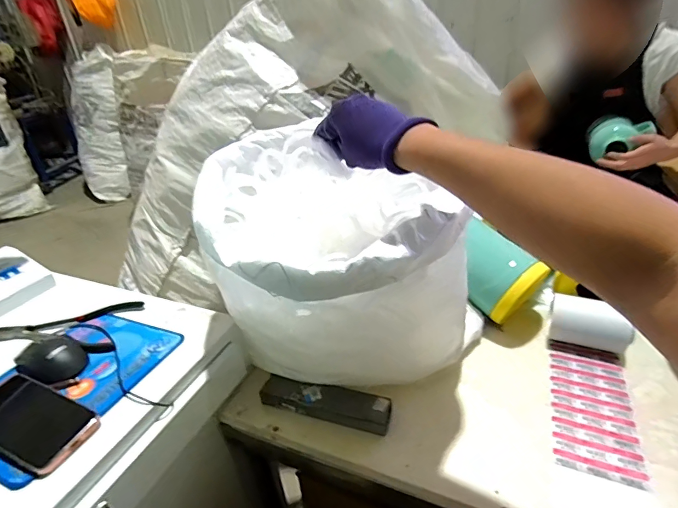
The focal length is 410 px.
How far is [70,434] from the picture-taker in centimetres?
46.7

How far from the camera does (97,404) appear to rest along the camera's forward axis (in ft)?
1.670

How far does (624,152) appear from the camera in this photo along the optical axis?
111.2cm

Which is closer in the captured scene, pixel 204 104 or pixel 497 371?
pixel 497 371

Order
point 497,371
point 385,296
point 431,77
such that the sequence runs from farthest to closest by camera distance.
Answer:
point 431,77
point 497,371
point 385,296

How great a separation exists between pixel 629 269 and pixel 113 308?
2.352ft

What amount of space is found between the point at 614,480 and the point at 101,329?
29.25 inches

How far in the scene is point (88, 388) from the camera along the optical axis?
21.39 inches

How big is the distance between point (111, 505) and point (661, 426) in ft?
2.292

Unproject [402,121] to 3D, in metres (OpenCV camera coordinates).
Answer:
(0.061, -0.127, 0.390)

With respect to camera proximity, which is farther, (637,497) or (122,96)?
(122,96)

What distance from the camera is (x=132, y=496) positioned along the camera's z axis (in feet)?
1.566

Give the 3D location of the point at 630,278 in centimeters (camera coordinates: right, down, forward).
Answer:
(20.6, 1.8, 28.6)

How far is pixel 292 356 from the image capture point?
57.6cm

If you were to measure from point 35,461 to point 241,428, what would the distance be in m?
0.249

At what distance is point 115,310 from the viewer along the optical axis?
68.2cm

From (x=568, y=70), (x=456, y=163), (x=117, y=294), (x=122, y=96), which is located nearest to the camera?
(x=456, y=163)

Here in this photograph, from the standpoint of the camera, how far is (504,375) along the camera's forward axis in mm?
649

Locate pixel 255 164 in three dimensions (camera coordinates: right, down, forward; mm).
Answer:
(-128, -137, 622)

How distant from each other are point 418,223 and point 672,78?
4.112 feet

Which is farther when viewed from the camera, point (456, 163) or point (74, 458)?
point (74, 458)

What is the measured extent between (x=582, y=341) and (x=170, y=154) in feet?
2.994

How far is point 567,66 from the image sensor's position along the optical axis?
51.09 inches
